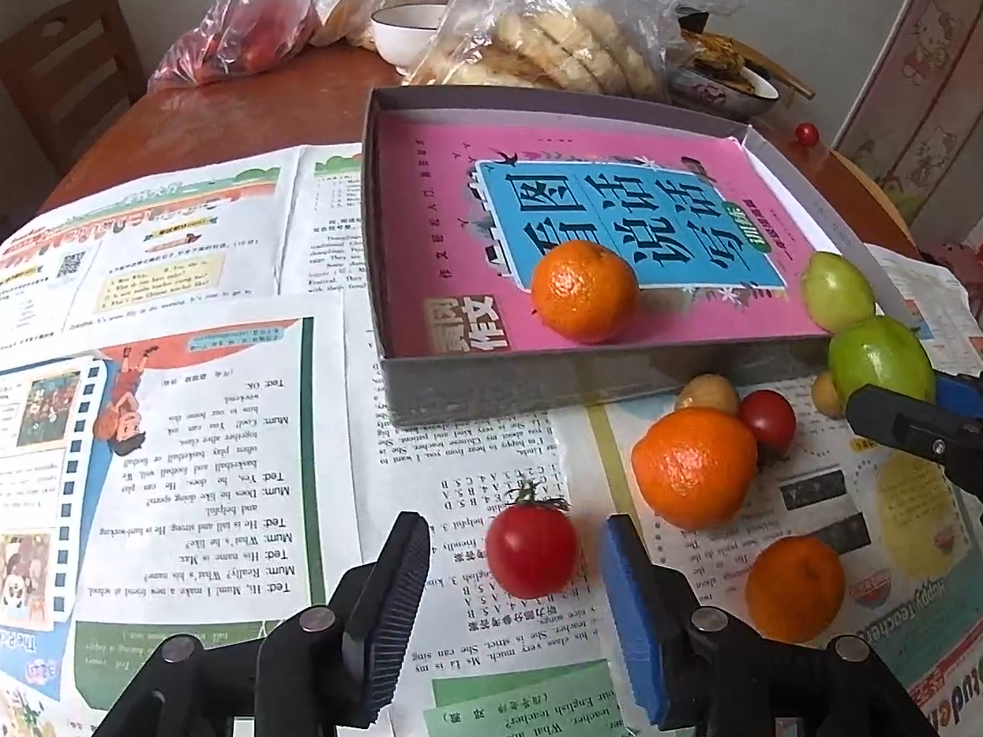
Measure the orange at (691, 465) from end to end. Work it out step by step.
Physical size ~ 4.1 cm
Edge pixels: (669, 522), (714, 409)
Apparent size = sqrt((714 - 669)**2 + (522 - 409)**2) = 122 px
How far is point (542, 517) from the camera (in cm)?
13.7
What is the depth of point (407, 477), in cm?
16.5
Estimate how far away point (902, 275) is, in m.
0.329
